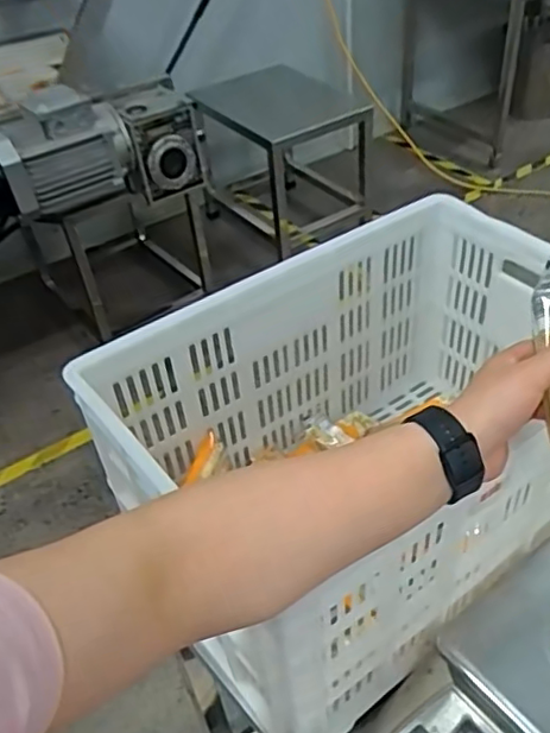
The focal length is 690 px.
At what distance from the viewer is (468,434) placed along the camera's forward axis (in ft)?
1.32

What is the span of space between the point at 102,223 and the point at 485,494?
1866mm

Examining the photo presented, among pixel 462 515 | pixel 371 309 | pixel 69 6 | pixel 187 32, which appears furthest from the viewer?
pixel 187 32

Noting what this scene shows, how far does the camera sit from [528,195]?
2334mm

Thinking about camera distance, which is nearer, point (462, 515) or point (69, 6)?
point (462, 515)

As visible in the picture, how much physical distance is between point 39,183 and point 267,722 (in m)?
1.10

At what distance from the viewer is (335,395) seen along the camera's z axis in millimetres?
826

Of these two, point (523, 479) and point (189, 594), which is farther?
point (523, 479)

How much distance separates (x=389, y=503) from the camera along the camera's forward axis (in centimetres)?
39.7

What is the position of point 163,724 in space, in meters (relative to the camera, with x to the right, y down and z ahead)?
(-0.189, 0.605, 1.126)

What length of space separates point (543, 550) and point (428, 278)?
0.34 metres

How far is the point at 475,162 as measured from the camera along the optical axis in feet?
7.98

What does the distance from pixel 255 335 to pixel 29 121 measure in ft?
2.77

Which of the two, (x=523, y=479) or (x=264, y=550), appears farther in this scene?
(x=523, y=479)

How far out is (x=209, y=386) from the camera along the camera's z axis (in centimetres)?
69.5

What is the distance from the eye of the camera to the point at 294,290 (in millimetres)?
700

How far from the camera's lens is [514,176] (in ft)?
7.95

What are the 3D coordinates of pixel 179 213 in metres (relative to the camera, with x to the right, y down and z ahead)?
(-0.299, -0.485, 2.317)

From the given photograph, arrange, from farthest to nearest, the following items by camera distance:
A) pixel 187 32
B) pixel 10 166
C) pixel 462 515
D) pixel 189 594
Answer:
pixel 187 32 → pixel 10 166 → pixel 462 515 → pixel 189 594

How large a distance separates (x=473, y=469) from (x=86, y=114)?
1.16 meters

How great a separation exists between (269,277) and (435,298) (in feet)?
0.86

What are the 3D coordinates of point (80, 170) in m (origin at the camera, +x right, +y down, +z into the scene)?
(-0.362, -0.363, 1.380)

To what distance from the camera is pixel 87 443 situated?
1597 mm
